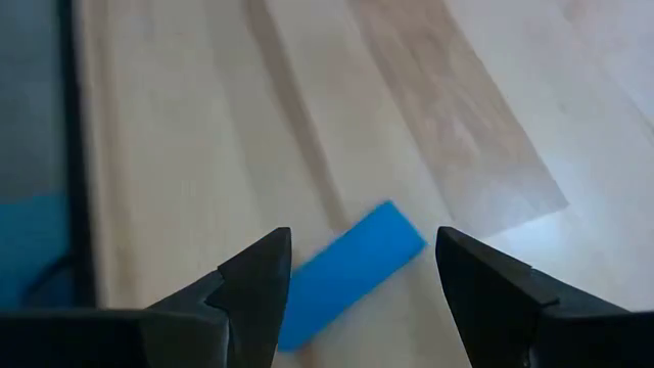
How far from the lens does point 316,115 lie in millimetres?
178

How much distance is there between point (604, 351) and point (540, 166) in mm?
114

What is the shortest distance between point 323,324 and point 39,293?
0.17m

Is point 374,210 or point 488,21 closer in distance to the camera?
point 374,210

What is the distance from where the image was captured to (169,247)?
0.18 m

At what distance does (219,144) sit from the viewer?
189 mm

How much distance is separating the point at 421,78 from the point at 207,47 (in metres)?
0.14

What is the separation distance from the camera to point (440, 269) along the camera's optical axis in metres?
0.10

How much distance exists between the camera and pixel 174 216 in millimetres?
183

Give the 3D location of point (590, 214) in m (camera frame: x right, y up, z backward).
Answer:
(0.105, -0.011, -0.133)

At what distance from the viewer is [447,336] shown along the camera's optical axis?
134 millimetres

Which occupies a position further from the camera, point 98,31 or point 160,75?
point 98,31

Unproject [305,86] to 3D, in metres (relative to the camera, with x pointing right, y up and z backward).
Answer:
(-0.014, 0.055, -0.185)

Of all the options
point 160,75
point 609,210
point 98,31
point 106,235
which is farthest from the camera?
point 98,31

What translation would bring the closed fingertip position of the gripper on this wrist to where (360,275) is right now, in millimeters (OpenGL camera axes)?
(1, -18, -26)

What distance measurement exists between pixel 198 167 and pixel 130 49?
115 millimetres

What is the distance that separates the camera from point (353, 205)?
16.0cm

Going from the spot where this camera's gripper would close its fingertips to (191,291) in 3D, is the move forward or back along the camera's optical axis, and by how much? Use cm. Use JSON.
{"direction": "back", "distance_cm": 4.3}

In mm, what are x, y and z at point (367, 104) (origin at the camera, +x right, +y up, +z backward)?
(19, 42, -172)

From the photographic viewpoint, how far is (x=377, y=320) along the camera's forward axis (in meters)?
0.14

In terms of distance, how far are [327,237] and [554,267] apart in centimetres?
9.5

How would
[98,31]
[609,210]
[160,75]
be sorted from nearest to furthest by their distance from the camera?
[609,210] < [160,75] < [98,31]

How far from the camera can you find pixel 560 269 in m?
0.13

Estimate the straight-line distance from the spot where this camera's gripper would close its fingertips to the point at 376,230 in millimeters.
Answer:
30

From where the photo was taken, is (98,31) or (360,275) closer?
(360,275)

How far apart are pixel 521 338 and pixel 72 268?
0.23 meters

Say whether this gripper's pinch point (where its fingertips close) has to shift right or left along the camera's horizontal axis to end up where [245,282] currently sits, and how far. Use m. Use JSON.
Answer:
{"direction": "left", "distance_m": 0.028}
